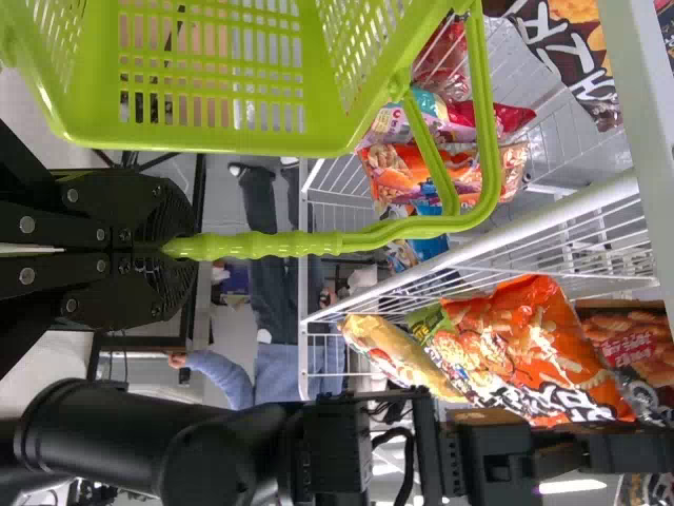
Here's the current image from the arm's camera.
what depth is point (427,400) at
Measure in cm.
29.9
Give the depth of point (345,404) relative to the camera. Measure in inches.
12.2
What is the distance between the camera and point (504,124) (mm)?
539
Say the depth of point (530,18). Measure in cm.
35.2
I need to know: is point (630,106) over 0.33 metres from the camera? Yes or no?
no
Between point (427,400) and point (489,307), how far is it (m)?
0.174
